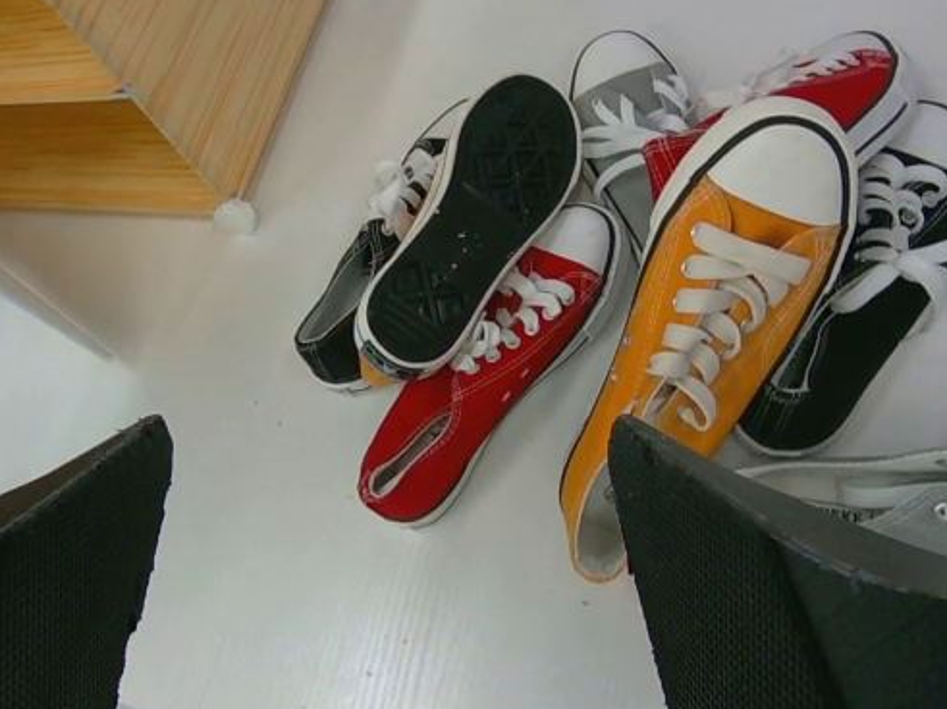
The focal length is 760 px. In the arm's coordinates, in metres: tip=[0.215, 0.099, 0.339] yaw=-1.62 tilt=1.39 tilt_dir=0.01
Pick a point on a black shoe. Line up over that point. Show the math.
Black shoe: at (508, 174)
Where the gripper would land: (584, 637)
Gap right in the picture ≈ -0.003 m
Gap up in the picture ≈ 0.271 m
Picture right, in the arm's axes = (cos(yaw), sin(yaw)) = (cos(-1.62), sin(-1.62)) = (-0.049, -0.999)
Picture up, in the arm's axes = (-sin(yaw), cos(yaw)) = (0.999, -0.049)
Move = gap right × picture right + gap up × picture up = -0.003 × (-0.049, -0.999) + 0.271 × (0.999, -0.049) = (0.271, -0.010) m
Goal = tip + move = (0.215, 0.099) + (0.271, -0.010) = (0.486, 0.089) m
Length of the move = √(0.271² + (-0.010)²) = 0.271 m
Already lined up (within 0.02 m)? 0.271 ≥ 0.02, so no
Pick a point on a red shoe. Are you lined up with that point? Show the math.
Red shoe: at (564, 289)
Where the gripper would land: (584, 637)
Gap right in the picture ≈ 0.019 m, ignoring height (the point only appears left of the landing spot because of the viewpoint)
Gap up in the picture ≈ 0.195 m
Picture right, in the arm's axes = (cos(yaw), sin(yaw)) = (cos(-1.62), sin(-1.62)) = (-0.049, -0.999)
Picture up, in the arm's axes = (-sin(yaw), cos(yaw)) = (0.999, -0.049)
Move = gap right × picture right + gap up × picture up = 0.019 × (-0.049, -0.999) + 0.195 × (0.999, -0.049) = (0.194, -0.029) m
Goal = tip + move = (0.215, 0.099) + (0.194, -0.029) = (0.409, 0.070) m
Length of the move = √(0.194² + (-0.029)²) = 0.196 m
Lined up (within 0.02 m)? 0.196 ≥ 0.02, so no
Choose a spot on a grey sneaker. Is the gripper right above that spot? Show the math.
Grey sneaker: at (627, 93)
Where the gripper would land: (584, 637)
Gap right in the picture ≈ 0.082 m
Gap up in the picture ≈ 0.343 m
Picture right, in the arm's axes = (cos(yaw), sin(yaw)) = (cos(-1.62), sin(-1.62)) = (-0.049, -0.999)
Picture up, in the arm's axes = (-sin(yaw), cos(yaw)) = (0.999, -0.049)
Move = gap right × picture right + gap up × picture up = 0.082 × (-0.049, -0.999) + 0.343 × (0.999, -0.049) = (0.339, -0.099) m
Goal = tip + move = (0.215, 0.099) + (0.339, -0.099) = (0.554, 0.000) m
Length of the move = √(0.339² + (-0.099)²) = 0.353 m
Lined up (within 0.02 m)? 0.353 ≥ 0.02, so no
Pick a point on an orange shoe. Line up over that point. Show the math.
Orange shoe: at (753, 216)
Where the gripper would land: (584, 637)
Gap right in the picture ≈ 0.114 m
Gap up in the picture ≈ 0.152 m
Picture right, in the arm's axes = (cos(yaw), sin(yaw)) = (cos(-1.62), sin(-1.62)) = (-0.049, -0.999)
Picture up, in the arm's axes = (-sin(yaw), cos(yaw)) = (0.999, -0.049)
Move = gap right × picture right + gap up × picture up = 0.114 × (-0.049, -0.999) + 0.152 × (0.999, -0.049) = (0.146, -0.121) m
Goal = tip + move = (0.215, 0.099) + (0.146, -0.121) = (0.361, -0.022) m
Length of the move = √(0.146² + (-0.121)²) = 0.190 m
Already lined up (within 0.02 m)? 0.190 ≥ 0.02, so no
